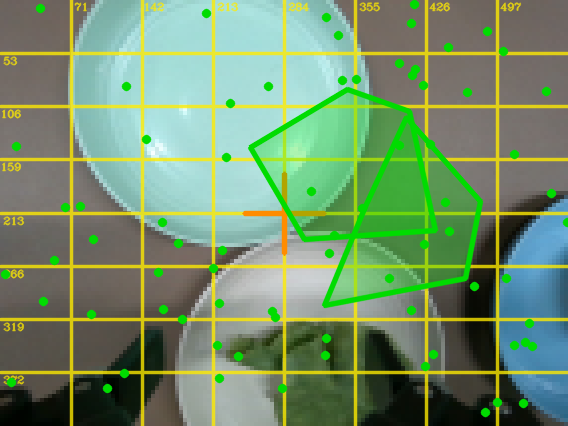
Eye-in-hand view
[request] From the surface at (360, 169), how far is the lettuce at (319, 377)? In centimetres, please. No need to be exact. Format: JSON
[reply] {"result_cm": 16}
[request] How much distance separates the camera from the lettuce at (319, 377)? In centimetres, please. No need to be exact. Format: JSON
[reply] {"result_cm": 25}
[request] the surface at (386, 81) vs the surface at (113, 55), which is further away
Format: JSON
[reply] {"result": "surface at (386, 81)"}
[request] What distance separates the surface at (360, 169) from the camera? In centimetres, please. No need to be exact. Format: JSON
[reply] {"result_cm": 27}
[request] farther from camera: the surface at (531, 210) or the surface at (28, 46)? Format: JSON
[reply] {"result": "surface at (531, 210)"}
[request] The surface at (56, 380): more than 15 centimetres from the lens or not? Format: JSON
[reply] {"result": true}
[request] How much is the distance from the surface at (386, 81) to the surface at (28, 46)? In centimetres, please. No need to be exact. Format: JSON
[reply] {"result_cm": 26}
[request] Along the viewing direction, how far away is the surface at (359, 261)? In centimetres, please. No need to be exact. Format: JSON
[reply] {"result_cm": 26}
